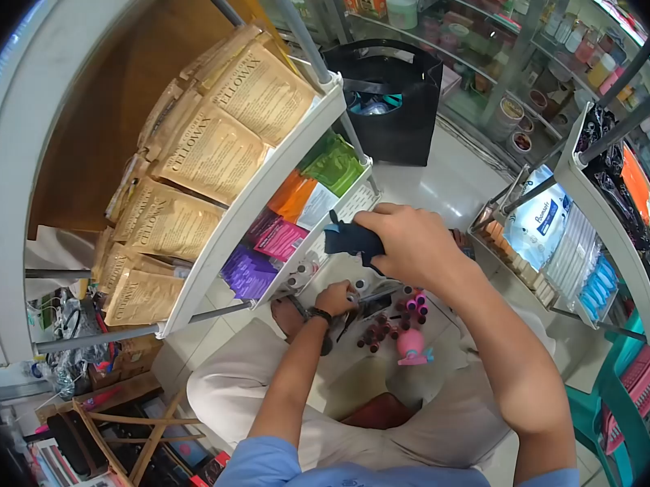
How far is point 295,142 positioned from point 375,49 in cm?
85.2

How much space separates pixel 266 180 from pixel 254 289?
0.935ft

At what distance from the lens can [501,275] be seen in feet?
2.064

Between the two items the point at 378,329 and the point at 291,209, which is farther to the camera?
the point at 378,329

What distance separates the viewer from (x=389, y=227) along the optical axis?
24.4 centimetres

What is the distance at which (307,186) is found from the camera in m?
0.428

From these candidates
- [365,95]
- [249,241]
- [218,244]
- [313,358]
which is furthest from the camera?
[365,95]

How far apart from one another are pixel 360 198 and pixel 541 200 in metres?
0.523

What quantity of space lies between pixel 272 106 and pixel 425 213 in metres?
0.195

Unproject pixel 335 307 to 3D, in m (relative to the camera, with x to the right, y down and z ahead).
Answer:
(0.024, 0.144, 0.554)

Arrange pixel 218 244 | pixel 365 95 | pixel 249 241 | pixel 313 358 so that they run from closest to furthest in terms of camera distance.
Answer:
pixel 218 244 → pixel 313 358 → pixel 249 241 → pixel 365 95

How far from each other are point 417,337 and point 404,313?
85mm

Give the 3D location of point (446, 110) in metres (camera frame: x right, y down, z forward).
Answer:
(0.416, -0.464, 0.700)

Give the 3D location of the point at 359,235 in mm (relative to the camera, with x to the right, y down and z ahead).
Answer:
(36, -8, 259)

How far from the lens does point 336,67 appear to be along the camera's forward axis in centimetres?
47.9

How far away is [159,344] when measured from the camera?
101.2 centimetres

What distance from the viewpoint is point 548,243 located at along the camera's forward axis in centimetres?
31.4

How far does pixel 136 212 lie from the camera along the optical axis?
0.692 ft

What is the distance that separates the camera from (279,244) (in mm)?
508

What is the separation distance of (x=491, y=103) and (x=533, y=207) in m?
0.406

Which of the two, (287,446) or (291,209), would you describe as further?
(291,209)

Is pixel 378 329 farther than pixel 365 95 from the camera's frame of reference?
Yes

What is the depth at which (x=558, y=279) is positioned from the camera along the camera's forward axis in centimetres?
30.6
